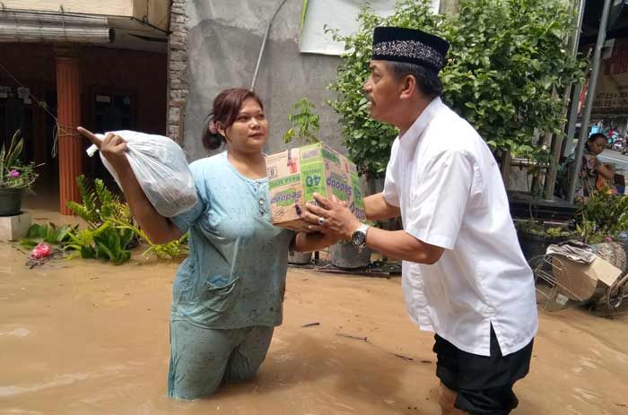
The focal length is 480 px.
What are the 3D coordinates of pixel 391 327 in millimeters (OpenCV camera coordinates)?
(639, 990, 3967)

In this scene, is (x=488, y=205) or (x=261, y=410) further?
(x=261, y=410)

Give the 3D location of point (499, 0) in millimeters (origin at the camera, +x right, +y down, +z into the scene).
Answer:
(1853, -2073, 4816)

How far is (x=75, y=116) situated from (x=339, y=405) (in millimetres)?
6317

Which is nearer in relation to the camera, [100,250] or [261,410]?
[261,410]

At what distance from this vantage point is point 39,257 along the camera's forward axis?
511 centimetres

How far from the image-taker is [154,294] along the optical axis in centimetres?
444

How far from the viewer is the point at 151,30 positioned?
6820mm

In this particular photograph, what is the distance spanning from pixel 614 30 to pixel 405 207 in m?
6.93

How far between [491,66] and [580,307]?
2.56 metres

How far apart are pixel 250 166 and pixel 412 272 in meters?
0.95

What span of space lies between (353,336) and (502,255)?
2.02 m

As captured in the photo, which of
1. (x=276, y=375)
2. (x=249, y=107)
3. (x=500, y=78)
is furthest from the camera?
(x=500, y=78)

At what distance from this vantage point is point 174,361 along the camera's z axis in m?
2.45

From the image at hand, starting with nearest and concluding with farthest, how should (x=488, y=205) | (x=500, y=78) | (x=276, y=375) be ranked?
(x=488, y=205) → (x=276, y=375) → (x=500, y=78)

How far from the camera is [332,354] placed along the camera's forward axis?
337 cm

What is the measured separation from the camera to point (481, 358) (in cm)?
196

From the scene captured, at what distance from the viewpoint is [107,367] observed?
3096mm

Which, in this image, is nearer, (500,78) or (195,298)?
(195,298)

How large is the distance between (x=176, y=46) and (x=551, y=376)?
5.94 m

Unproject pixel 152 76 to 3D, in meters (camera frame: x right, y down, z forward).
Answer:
(-3.51, -2.85, 10.48)

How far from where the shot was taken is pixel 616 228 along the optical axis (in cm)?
500

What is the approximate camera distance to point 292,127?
7031 mm
